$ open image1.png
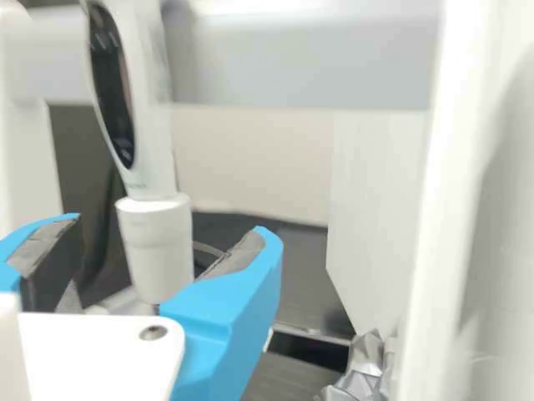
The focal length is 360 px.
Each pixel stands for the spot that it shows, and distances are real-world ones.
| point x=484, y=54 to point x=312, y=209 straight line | 922 mm |
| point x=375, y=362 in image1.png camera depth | 301 mm |
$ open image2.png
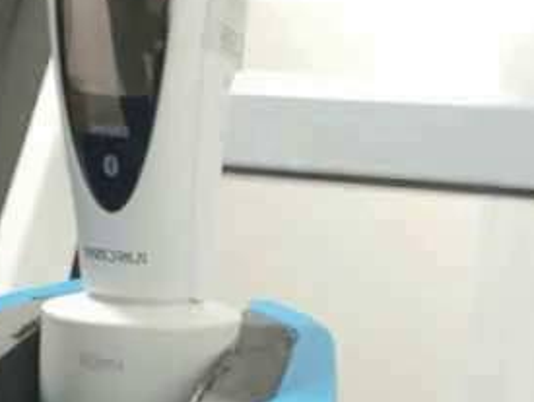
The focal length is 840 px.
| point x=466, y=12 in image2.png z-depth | 1113 mm |
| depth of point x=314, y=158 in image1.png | 1001 mm |
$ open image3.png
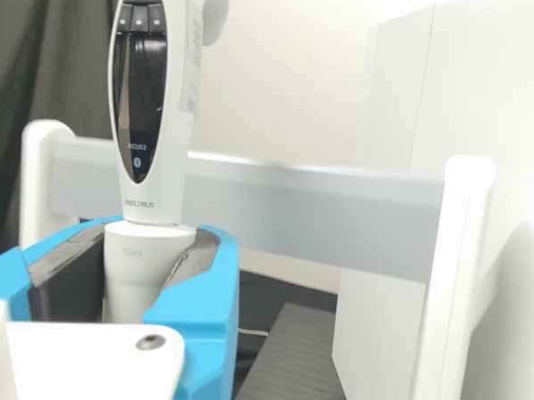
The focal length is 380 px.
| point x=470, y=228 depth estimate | 176 mm |
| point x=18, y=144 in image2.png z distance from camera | 1277 mm |
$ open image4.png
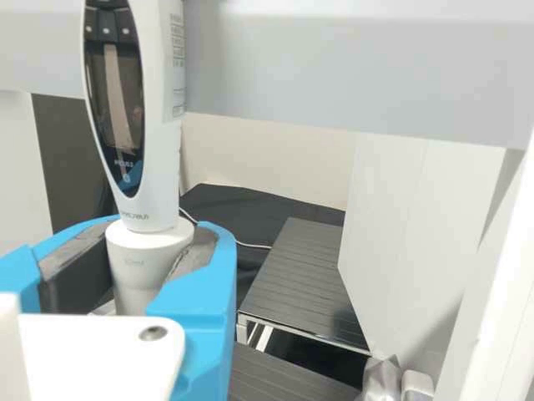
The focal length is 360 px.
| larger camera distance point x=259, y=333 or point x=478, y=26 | point x=259, y=333 |
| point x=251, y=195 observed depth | 1091 mm |
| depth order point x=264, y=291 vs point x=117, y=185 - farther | point x=264, y=291 |
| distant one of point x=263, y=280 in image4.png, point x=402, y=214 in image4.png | point x=263, y=280 in image4.png |
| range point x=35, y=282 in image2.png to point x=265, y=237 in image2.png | 812 mm |
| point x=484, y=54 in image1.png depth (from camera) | 143 mm |
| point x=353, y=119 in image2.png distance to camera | 404 mm |
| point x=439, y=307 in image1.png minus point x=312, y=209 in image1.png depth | -896 mm |
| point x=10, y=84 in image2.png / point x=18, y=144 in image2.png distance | 83 mm |
